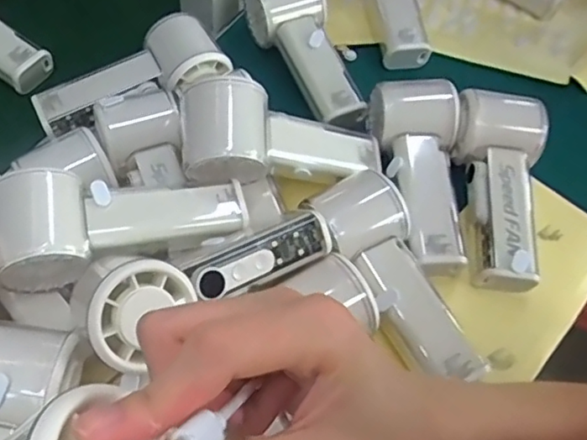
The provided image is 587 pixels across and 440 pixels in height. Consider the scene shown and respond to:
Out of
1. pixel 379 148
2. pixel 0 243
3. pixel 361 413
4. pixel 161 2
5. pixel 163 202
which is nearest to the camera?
pixel 361 413

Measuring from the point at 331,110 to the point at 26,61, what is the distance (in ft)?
0.827

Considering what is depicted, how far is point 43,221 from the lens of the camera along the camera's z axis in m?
0.319

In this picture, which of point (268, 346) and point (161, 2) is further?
point (161, 2)

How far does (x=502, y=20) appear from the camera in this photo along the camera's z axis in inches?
22.52

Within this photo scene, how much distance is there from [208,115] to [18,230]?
134 mm

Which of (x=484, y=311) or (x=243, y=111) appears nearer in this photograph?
(x=243, y=111)

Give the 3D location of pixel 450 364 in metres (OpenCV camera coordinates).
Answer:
(0.094, 0.086, 0.368)

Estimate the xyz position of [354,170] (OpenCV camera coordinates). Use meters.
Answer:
(0.044, -0.036, 0.431)

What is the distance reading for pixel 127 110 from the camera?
409 millimetres

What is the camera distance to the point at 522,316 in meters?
0.420

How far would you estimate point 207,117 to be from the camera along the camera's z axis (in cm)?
37.0

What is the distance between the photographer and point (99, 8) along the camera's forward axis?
625 mm

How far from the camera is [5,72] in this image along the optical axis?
460mm

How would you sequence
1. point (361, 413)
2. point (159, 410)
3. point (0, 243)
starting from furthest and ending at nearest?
point (0, 243) > point (361, 413) > point (159, 410)

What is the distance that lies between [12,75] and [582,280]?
46.6 cm

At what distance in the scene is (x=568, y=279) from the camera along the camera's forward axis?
442 millimetres

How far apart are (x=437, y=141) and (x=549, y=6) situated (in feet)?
0.791

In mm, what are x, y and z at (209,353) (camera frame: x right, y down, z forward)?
(-23, 36, 159)

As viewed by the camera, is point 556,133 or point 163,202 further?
point 556,133

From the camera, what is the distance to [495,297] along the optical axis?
424mm

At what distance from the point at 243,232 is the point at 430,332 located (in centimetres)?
13.1

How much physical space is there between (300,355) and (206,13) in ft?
1.339
